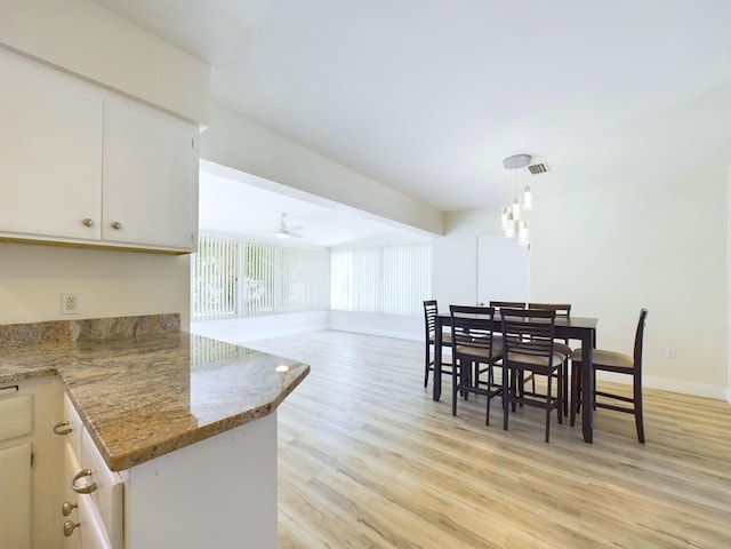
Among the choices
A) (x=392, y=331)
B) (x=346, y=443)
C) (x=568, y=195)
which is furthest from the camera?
(x=392, y=331)

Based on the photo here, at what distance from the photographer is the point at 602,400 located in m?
3.47

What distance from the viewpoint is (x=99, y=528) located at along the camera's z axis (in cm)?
81

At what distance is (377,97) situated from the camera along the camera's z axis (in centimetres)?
227

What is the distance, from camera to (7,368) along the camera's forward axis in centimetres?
114

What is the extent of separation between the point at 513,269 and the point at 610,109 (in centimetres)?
292

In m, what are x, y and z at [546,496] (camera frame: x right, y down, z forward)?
(1.06, 1.29, 1.88)

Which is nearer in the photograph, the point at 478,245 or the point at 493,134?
the point at 493,134

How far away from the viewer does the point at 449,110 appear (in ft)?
7.93

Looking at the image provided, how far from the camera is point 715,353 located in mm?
3518

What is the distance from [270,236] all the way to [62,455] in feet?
20.2

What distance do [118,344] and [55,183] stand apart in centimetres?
77

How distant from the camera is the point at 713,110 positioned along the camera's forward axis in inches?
92.6

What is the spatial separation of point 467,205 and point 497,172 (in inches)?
61.1

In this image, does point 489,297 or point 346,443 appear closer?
point 346,443

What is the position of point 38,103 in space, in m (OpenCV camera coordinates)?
(-1.39, -0.73, 1.38)

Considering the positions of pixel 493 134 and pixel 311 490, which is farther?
pixel 493 134

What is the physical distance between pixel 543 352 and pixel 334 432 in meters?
1.85

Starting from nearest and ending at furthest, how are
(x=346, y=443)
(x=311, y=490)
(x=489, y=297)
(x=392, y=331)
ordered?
1. (x=311, y=490)
2. (x=346, y=443)
3. (x=489, y=297)
4. (x=392, y=331)

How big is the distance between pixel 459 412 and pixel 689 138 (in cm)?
316

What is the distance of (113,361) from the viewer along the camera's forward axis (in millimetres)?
1262

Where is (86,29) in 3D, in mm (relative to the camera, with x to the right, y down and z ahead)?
(-1306, -1146, 1513)

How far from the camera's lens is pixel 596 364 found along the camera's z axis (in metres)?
2.69
